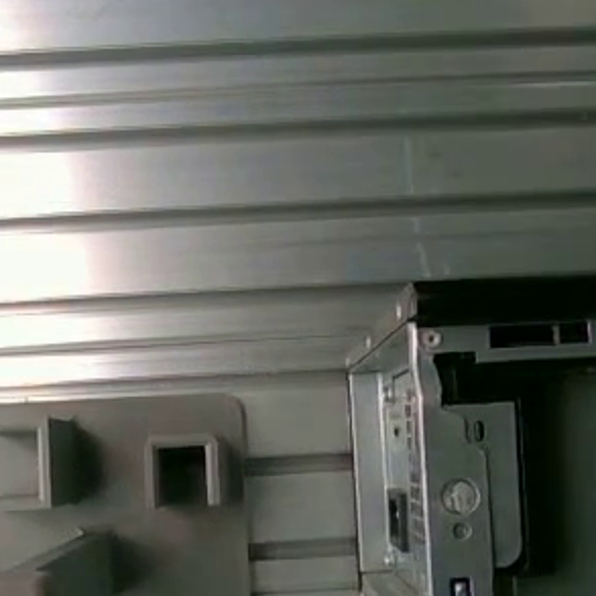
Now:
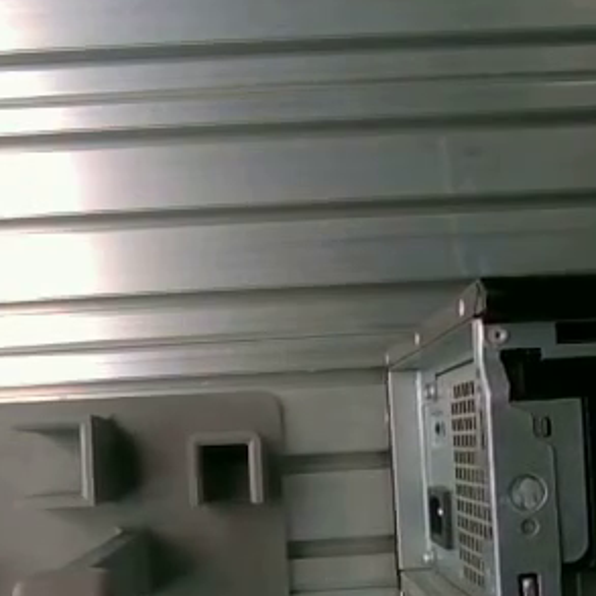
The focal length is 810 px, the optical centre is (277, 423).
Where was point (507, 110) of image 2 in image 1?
[470, 112]
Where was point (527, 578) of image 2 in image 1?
[459, 583]
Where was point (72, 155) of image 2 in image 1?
[34, 157]
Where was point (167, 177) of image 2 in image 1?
[130, 180]
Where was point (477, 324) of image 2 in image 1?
[411, 328]
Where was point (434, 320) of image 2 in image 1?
[381, 323]
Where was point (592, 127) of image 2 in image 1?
[556, 128]
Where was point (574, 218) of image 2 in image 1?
[538, 220]
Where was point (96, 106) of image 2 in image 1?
[59, 108]
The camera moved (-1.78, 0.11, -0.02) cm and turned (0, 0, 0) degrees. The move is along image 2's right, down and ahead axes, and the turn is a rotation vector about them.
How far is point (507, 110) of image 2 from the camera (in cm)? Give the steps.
Same point in image 1: (470, 112)
Lens distortion: small
With the camera's turn undone = (470, 112) rotated by (0, 0, 0) degrees = (470, 112)
Parallax in x = 470 - 507 = -37 px
Pixels from centre = 470 - 277 = 193 px
Depth = (focal length × move right - pixels from centre × move ahead) / parallax = (810 × (-1.78) - 193 × (-0.02)) / (-37) = (-1441.8 - (-3.86)) / (-37) = -1437.94 / (-37) = 38.9 cm
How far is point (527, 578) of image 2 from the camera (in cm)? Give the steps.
Same point in image 1: (459, 583)
Lens distortion: small
With the camera's turn undone = (459, 583) rotated by (0, 0, 0) degrees = (459, 583)
Parallax in x = 459 - 527 = -68 px
Pixels from centre = 459 - 277 = 182 px
Depth = (focal length × move right - pixels from centre × move ahead) / parallax = (810 × (-1.78) - 182 × (-0.02)) / (-68) = (-1441.8 - (-3.64)) / (-68) = -1438.16 / (-68) = 21.1 cm
